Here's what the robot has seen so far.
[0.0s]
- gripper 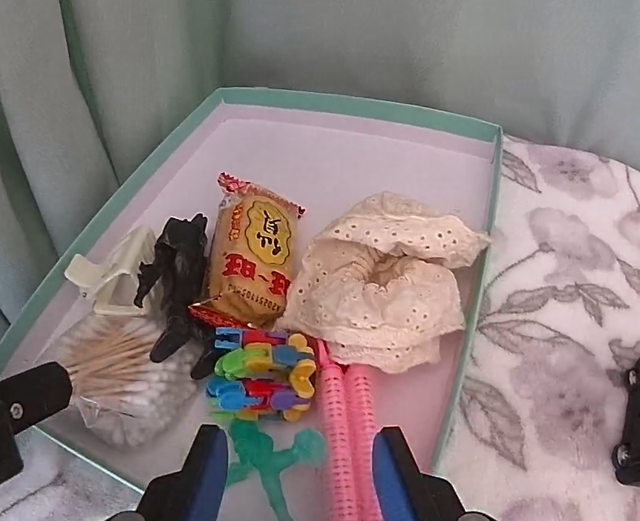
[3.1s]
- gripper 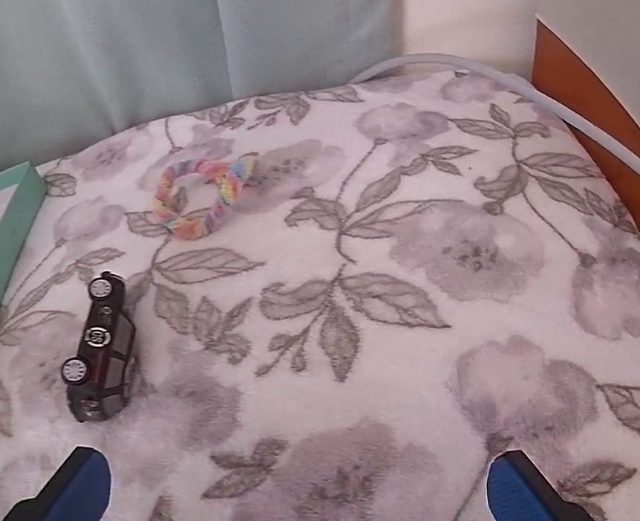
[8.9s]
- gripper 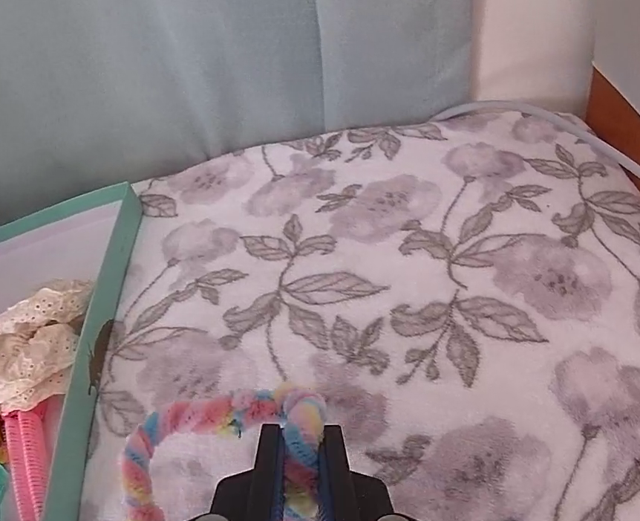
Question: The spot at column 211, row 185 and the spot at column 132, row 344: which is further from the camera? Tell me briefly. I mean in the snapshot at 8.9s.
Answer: That's the spot at column 211, row 185.

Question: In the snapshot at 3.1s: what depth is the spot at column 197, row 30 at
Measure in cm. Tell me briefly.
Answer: I'd estimate 28.5 centimetres.

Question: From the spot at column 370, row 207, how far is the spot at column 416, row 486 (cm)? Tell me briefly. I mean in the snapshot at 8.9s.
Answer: ~18.5 centimetres

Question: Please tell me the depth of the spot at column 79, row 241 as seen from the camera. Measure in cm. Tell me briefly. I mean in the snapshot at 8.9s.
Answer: 35.2 centimetres from the camera.

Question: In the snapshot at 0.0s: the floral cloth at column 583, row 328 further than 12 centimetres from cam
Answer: yep

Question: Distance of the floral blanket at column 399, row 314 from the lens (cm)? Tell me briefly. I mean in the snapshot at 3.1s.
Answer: I'd say 19.1 centimetres.

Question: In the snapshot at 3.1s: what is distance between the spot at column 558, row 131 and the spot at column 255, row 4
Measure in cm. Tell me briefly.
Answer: I get 21.2 centimetres.

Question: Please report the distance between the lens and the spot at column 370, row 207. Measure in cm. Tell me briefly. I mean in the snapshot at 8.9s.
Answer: The depth is 30.8 centimetres.

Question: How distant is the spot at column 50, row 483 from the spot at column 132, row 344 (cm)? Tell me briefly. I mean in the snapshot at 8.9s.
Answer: Looks like 10.6 centimetres.

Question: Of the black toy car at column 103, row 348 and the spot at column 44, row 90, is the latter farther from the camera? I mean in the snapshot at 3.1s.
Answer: yep

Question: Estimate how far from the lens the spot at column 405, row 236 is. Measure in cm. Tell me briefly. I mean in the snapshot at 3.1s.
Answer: Looks like 22.0 centimetres.

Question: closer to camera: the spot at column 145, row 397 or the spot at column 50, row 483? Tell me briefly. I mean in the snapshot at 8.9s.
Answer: The spot at column 50, row 483 is closest.

